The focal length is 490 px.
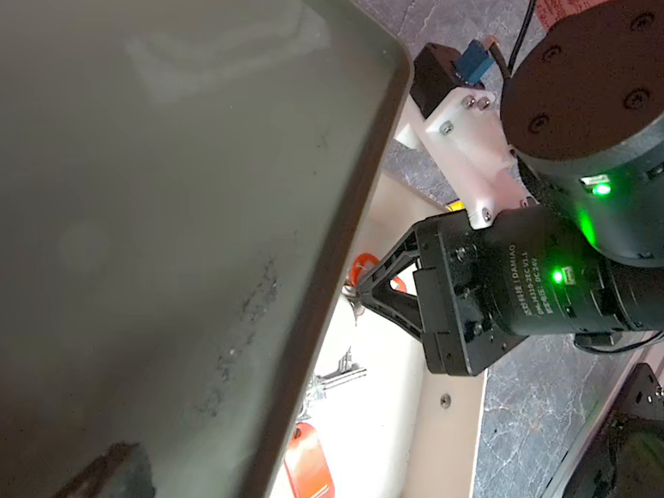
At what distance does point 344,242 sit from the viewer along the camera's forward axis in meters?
0.16

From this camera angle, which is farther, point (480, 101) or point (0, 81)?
point (480, 101)

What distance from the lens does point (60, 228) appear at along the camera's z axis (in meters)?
0.13

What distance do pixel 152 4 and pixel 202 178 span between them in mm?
50

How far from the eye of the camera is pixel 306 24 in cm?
16.7

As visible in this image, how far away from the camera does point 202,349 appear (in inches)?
5.50

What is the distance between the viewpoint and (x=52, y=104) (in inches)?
5.06

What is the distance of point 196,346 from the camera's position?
139 mm

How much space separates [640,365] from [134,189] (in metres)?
0.61

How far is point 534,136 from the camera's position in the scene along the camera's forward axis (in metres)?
0.14

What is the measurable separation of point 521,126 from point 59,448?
0.14 metres

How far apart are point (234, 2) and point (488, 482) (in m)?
0.42

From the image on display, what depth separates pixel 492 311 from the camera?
221 mm

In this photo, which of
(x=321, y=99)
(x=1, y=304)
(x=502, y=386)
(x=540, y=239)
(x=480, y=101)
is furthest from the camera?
(x=502, y=386)

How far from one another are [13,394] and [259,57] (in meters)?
0.10

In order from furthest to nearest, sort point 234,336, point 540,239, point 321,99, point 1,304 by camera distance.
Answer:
1. point 540,239
2. point 321,99
3. point 234,336
4. point 1,304

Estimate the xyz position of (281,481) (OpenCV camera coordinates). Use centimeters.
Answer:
(-2.4, 11.2, 27.9)

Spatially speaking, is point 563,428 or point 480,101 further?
point 563,428

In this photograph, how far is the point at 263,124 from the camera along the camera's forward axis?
15.4 cm

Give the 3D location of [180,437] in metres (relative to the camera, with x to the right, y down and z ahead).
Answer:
(-0.037, 0.043, 0.135)

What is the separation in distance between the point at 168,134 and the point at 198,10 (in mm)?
39

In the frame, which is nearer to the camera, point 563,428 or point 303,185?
point 303,185

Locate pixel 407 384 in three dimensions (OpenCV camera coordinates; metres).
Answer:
(0.051, 0.081, 0.330)
